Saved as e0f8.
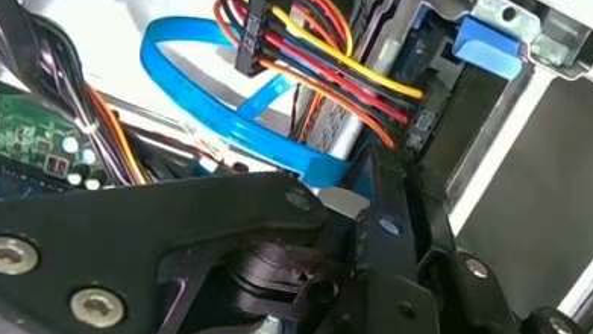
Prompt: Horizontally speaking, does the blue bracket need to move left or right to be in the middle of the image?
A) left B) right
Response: A

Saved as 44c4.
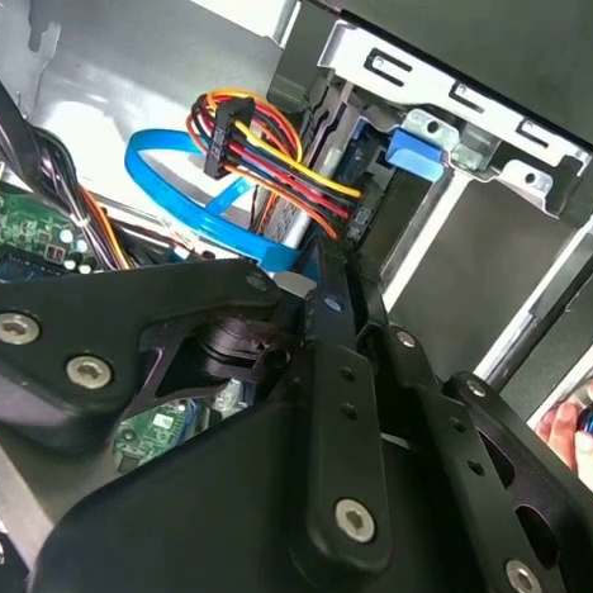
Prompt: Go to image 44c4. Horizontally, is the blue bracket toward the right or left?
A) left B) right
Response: B

